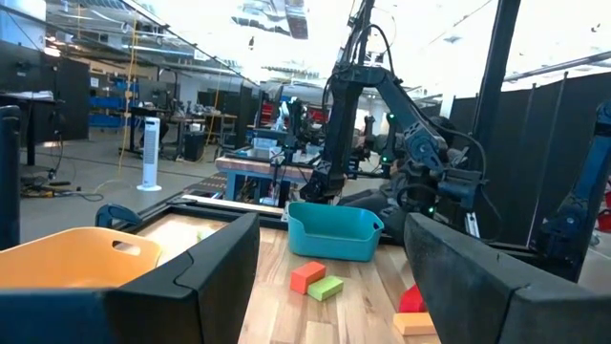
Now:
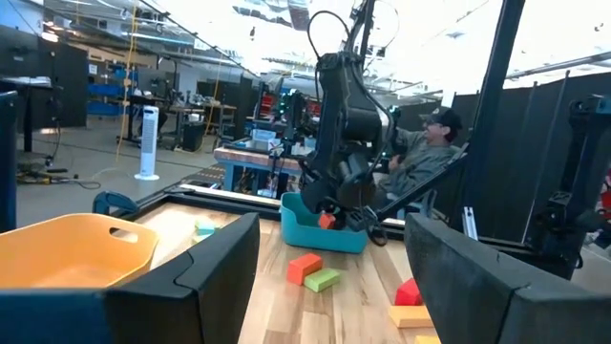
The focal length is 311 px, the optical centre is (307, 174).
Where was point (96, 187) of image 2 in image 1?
[99, 199]
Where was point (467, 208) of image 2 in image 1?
[469, 213]
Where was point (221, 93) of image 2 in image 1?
[222, 102]
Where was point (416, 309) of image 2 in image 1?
[420, 315]
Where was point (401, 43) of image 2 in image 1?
[400, 48]
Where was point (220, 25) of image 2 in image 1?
[219, 35]
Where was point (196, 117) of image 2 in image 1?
[197, 126]
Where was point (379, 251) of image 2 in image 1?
[383, 258]
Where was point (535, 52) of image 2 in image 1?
[532, 53]
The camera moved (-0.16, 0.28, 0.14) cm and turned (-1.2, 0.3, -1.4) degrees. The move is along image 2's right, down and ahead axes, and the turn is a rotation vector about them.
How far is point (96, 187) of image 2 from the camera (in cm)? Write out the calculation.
Match in image 1: (99, 199)
Lens distortion: small
With the camera's turn undone = (99, 199) rotated by (1.2, -0.3, 1.4) degrees = (96, 187)
Shift in x = 96 - 96 = 0 px, too small to triangulate
Depth ≈ 319.2 cm
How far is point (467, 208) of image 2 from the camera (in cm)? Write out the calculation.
Match in image 1: (469, 213)
Lens distortion: small
With the camera's turn undone = (469, 213) rotated by (1.2, -0.3, 1.4) degrees = (466, 210)
Shift in y = 210 - 208 = 2 px, too small to triangulate
Depth ≈ 73.4 cm
